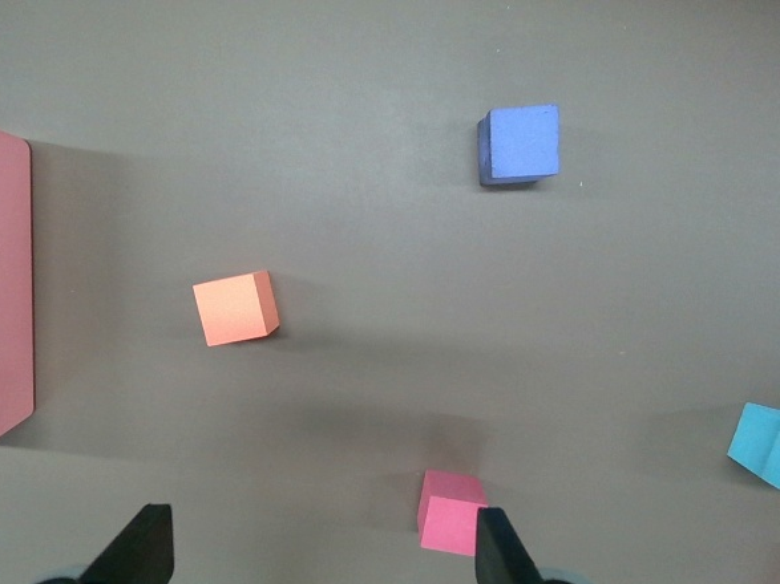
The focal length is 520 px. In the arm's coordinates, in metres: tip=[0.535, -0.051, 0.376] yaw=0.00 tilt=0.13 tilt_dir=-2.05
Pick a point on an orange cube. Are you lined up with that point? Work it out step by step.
Orange cube: pixel (238, 311)
Going straight down, the gripper lands at: (371, 309)
Gap right in the picture ≈ -0.122 m
Gap up in the picture ≈ 0.011 m
Picture right, in the arm's axes = (cos(yaw), sin(yaw)) = (cos(0.00), sin(0.00)) = (1.000, 0.000)
Picture up, in the arm's axes = (-sin(yaw), cos(yaw)) = (0.000, 1.000)
Move = gap right × picture right + gap up × picture up = -0.122 × (1.000, 0.000) + 0.011 × (0.000, 1.000) = (-0.122, 0.011) m
Target = tip + move = (0.535, -0.051) + (-0.122, 0.011) = (0.413, -0.040) m
Length of the move = √((-0.122)² + 0.011²) = 0.122 m
Lined up (within 0.02 m)? 0.122 ≥ 0.02, so no
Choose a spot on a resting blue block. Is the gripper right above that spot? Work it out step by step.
Resting blue block: pixel (518, 138)
Going straight down, the gripper lands at: (371, 309)
Gap right in the picture ≈ 0.134 m
Gap up in the picture ≈ 0.160 m
Picture right, in the arm's axes = (cos(yaw), sin(yaw)) = (cos(0.00), sin(0.00)) = (1.000, 0.000)
Picture up, in the arm's axes = (-sin(yaw), cos(yaw)) = (0.000, 1.000)
Move = gap right × picture right + gap up × picture up = 0.134 × (1.000, 0.000) + 0.160 × (0.000, 1.000) = (0.134, 0.160) m
Target = tip + move = (0.535, -0.051) + (0.134, 0.160) = (0.669, 0.109) m
Length of the move = √(0.134² + 0.160²) = 0.209 m
Lined up (within 0.02 m)? 0.209 ≥ 0.02, so no
